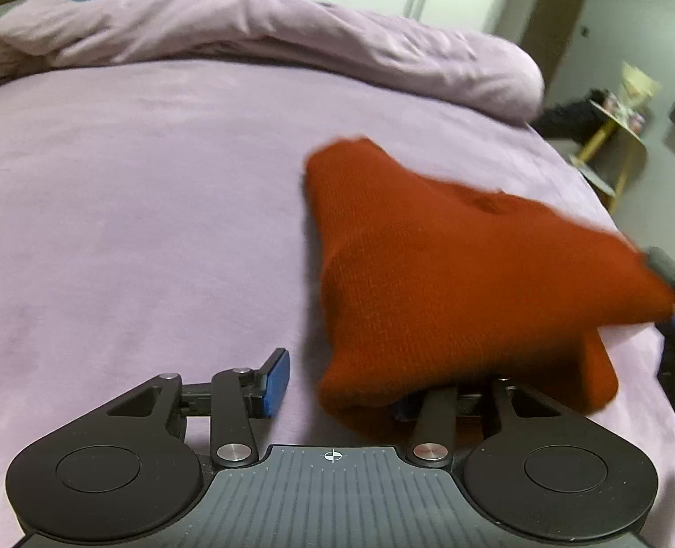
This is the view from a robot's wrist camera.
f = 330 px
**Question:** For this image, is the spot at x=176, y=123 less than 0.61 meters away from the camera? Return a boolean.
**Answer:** True

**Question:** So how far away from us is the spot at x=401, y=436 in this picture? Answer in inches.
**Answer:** Approx. 5.2 inches.

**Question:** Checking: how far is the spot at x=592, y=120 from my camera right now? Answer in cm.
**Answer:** Approx. 146.2 centimeters.

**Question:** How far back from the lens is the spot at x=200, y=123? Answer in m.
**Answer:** Approx. 0.341 meters.

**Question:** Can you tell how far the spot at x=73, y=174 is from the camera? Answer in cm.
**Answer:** Approx. 23.6 centimeters.

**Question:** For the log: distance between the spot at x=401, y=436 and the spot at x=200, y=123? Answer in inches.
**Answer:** Approx. 14.8 inches.

